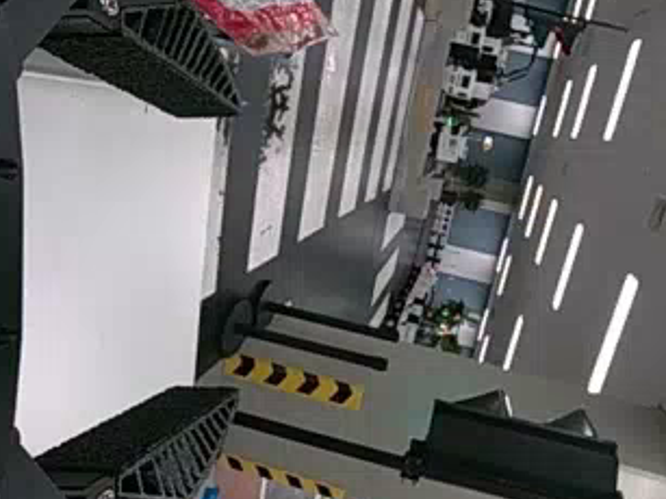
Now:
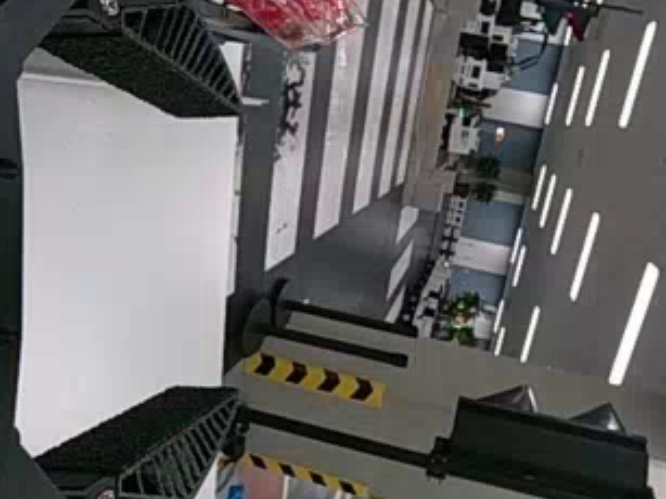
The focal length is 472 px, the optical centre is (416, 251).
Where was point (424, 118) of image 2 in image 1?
[412, 126]
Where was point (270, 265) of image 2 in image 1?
[252, 267]
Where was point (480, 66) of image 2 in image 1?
[470, 75]
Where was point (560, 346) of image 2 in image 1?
[542, 354]
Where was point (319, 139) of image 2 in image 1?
[306, 143]
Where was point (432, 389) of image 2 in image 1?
[411, 393]
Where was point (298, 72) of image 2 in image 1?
[286, 76]
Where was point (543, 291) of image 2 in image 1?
[527, 300]
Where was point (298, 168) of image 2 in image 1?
[283, 170]
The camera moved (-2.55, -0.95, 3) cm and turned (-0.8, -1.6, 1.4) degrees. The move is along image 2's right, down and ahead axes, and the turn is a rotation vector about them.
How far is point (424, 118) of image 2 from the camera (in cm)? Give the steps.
In image 1: (412, 126)
Lens distortion: small
Without the rotation = (412, 126) rotated by (0.8, 1.6, -1.4) degrees = (422, 119)
Disparity in x = 422 - 424 = -2 px, too small to triangulate
Depth: about 676.9 cm
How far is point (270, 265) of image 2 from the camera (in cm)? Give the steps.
In image 1: (252, 267)
Lens distortion: small
Without the rotation = (252, 267) rotated by (0.8, 1.6, -1.4) degrees = (267, 264)
Disparity in x = 267 - 270 = -3 px, too small to triangulate
Depth: about 271.3 cm
